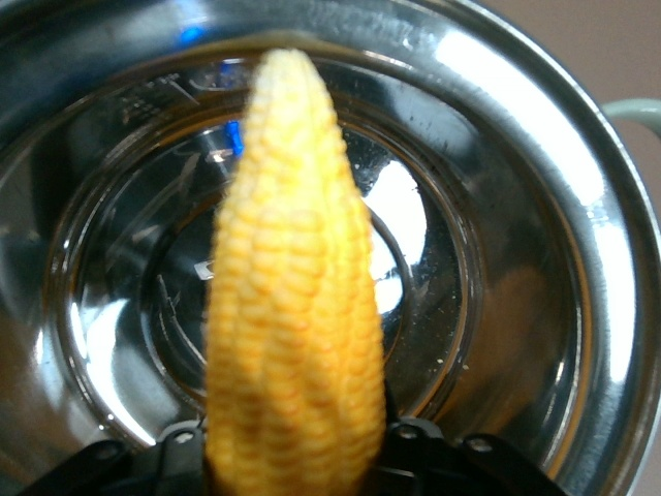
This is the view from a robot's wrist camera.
Operator: Are my finger tips less than 10 centimeters off from the corn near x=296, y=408? Yes or no?
Robot: yes
